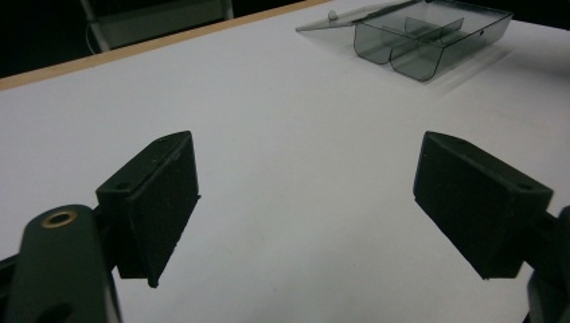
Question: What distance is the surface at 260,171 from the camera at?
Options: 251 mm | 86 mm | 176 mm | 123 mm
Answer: 251 mm

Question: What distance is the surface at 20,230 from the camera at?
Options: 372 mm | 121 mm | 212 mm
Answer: 212 mm

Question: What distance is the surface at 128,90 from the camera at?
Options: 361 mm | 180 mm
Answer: 361 mm

